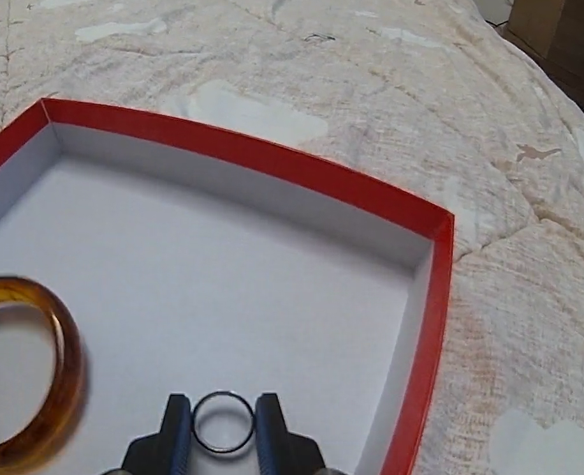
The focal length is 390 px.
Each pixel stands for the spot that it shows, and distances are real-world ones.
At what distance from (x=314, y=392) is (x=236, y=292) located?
4.8cm

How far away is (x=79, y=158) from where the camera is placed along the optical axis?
18.4 cm

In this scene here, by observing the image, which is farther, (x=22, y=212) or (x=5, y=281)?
(x=22, y=212)

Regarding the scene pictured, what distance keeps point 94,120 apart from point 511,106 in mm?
350

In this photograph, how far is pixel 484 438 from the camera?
116 millimetres

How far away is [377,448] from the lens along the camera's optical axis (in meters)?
0.105

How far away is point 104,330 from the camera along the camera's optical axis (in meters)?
0.129

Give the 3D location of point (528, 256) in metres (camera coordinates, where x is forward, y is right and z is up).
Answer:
(0.188, 0.131, -0.005)

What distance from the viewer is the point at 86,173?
18.2 centimetres

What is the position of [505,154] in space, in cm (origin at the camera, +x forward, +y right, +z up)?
(25.9, 16.1, 6.7)

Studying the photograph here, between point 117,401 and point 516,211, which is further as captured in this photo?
point 516,211

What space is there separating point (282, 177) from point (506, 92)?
323 millimetres

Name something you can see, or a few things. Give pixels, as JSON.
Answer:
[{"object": "amber bangle", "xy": [66, 359]}, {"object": "thin dark ring", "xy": [224, 432]}]

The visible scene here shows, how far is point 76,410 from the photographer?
10.8 cm

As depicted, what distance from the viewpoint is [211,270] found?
152mm

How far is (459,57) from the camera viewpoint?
1.359 ft

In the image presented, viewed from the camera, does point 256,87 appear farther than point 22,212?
Yes

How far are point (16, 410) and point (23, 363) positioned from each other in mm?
19
